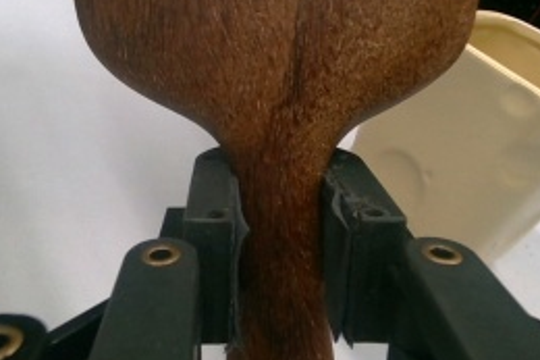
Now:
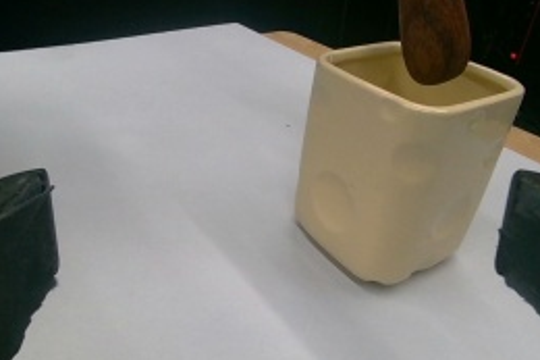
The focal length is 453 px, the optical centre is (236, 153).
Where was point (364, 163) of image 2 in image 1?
[455, 152]
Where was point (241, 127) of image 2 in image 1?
hidden
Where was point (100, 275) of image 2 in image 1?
[113, 218]
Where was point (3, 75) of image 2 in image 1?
out of view
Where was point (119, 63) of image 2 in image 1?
out of view
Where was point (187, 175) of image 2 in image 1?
hidden
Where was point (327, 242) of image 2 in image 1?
hidden
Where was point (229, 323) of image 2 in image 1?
hidden
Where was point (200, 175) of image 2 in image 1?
hidden
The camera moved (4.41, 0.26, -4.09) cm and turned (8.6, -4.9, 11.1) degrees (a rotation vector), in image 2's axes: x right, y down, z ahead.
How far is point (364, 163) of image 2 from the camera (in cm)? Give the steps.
In image 1: (455, 152)
Lens distortion: small
Without the rotation = (455, 152) rotated by (-8.6, 4.9, -11.1) degrees = (508, 173)
Parallax in x = 508 − 364 = 144 px
Pixels from centre = 508 − 236 = 272 px
Depth = (focal length × move right − pixels from centre × move ahead) / parallax = (453 × 4.41 − 272 × (-4.09)) / 144 = (1997.73 − (-1112.48)) / 144 = 3110.21 / 144 = 21.6 cm
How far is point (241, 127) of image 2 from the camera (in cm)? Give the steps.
In image 1: hidden, so can't triangulate
Estimated depth ≈ 39.8 cm
